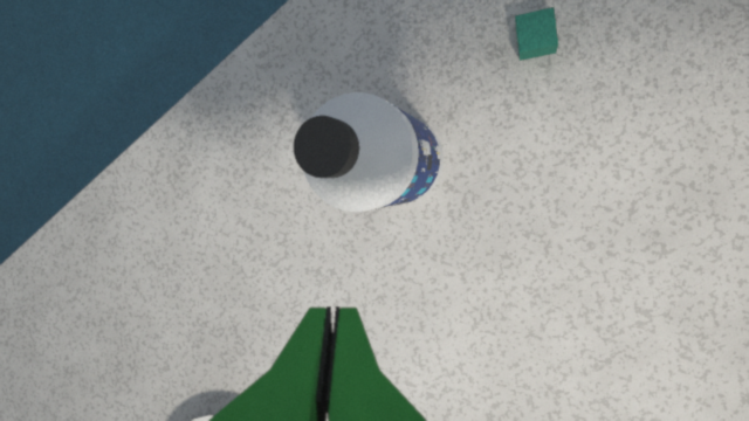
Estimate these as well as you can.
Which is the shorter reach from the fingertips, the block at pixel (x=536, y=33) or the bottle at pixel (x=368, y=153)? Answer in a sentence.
The closer one is the bottle.

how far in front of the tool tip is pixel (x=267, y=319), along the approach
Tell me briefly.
Around 21.4 cm to go.

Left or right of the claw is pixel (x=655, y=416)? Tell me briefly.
right

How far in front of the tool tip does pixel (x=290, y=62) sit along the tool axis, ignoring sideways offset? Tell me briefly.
Approximately 31.3 cm.

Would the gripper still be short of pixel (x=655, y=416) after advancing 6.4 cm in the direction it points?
Yep.

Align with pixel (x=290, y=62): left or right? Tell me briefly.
Should be left.

